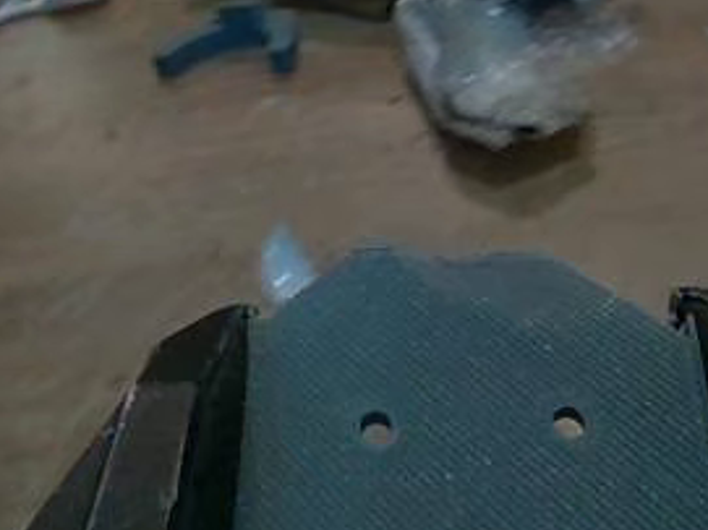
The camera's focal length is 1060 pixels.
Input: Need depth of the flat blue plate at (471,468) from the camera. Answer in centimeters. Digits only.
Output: 9
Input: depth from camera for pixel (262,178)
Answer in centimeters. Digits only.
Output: 35
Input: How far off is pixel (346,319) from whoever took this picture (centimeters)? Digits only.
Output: 11
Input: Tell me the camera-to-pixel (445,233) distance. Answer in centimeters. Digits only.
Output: 30
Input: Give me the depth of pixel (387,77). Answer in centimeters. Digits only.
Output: 39
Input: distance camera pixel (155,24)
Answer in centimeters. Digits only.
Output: 50
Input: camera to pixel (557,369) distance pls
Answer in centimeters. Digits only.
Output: 10
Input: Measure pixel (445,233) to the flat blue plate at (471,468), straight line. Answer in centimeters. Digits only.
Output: 21
